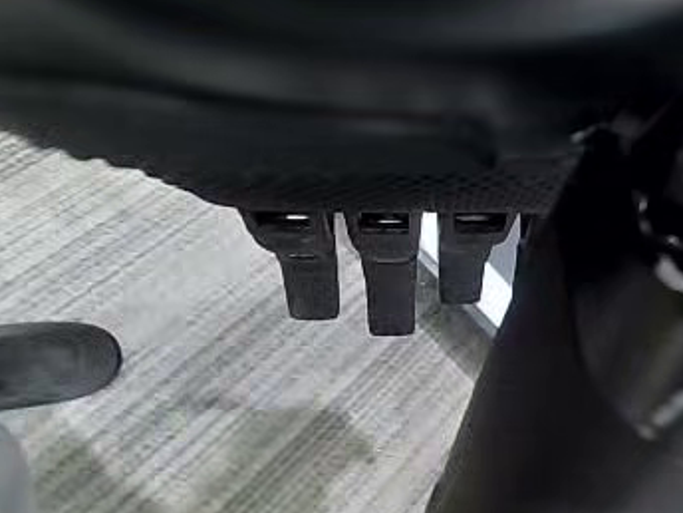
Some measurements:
Camera distance of point (352,337), in millimetres? Digits only.
638
In the actual world, point (187,223) is how far from point (352,337), in millimetres? Digits only.
196
What's the depth to point (354,374), in millimetres? Digits only.
630
Find the depth of point (187,223). Report lengths in millimetres. Digits only.
636
Going by depth from the camera, is point (298,478) the nearer one relative to point (574,341)? (yes/no)
No.
Point (219,468) — depth, in millimetres? Digits only.
589
